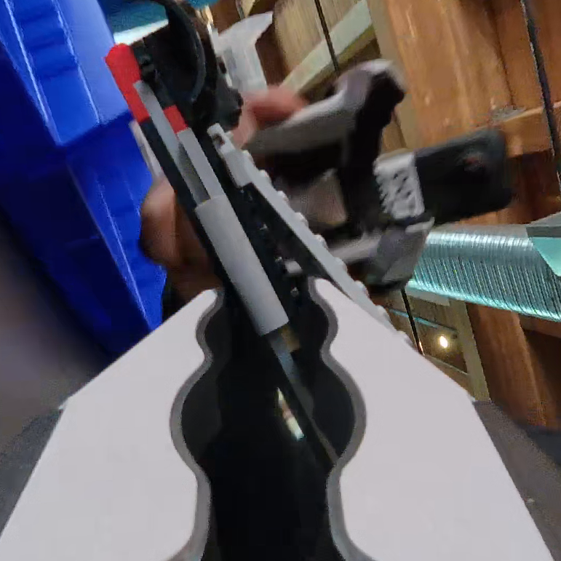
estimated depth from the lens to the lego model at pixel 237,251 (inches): 5.3
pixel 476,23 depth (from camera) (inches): 161.3
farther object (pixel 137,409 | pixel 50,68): pixel 50,68
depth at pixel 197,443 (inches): 4.0
